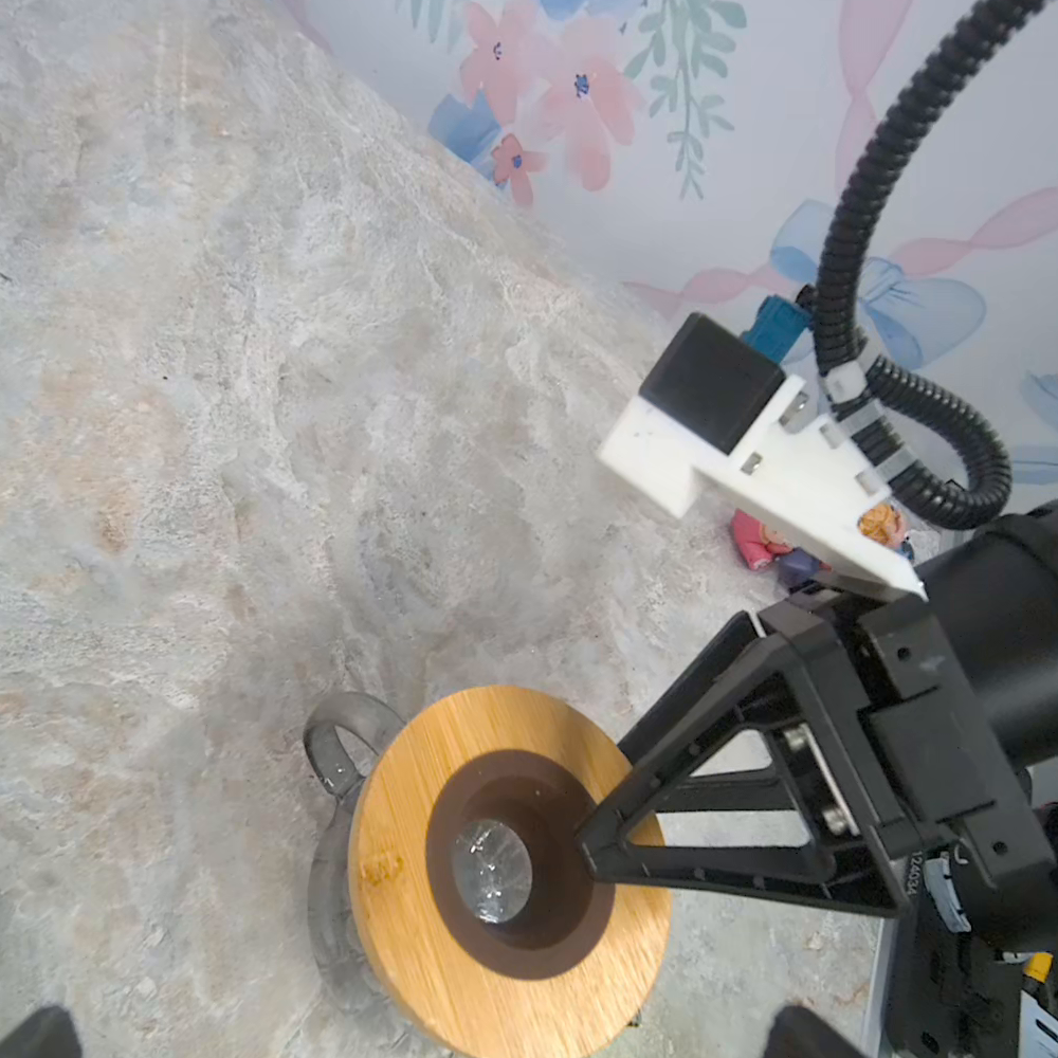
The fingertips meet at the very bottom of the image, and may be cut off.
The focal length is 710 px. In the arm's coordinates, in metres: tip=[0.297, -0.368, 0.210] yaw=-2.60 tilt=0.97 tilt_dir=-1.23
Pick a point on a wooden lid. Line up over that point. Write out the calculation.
Wooden lid: at (527, 991)
Spot straight below the gripper: (268, 1032)
Offset right in the image: about 0.057 m
Offset up in the image: about 0.010 m
Image right, in the arm's axes = (cos(yaw), sin(yaw)) = (cos(-2.60), sin(-2.60)) = (-0.857, -0.516)
Image up, in the arm's axes = (-sin(yaw), cos(yaw)) = (0.516, -0.857)
Move = offset right * image right + offset up * image up = 0.057 * (-0.857, -0.516) + 0.010 * (0.516, -0.857) = (-0.044, -0.038) m
New position = tip + move = (0.297, -0.368) + (-0.044, -0.038) = (0.253, -0.406) m
Length of the move = sqrt((-0.044)^2 + (-0.038)^2) = 0.058 m
Lined up before the move (within 0.02 m)? 0.058 >= 0.02, so no
